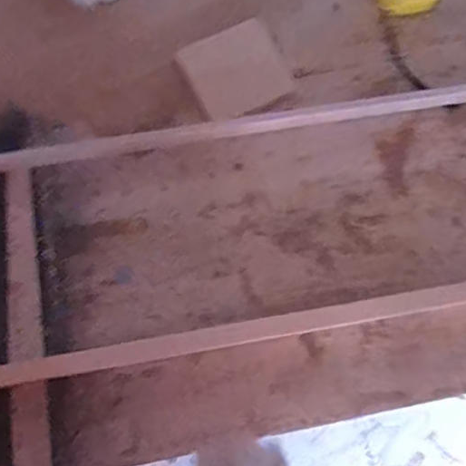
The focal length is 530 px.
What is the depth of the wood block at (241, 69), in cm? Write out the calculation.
Endpoints: (193, 93), (277, 48)
Physical size ≈ 11.4 cm
Size in the image = sqrt((277 - 193)^2 + (93 - 48)^2) = 95 px
Distance from the camera = focal length * physical size / size in the image = 530 * 11.4 / 95 = 63.6 cm
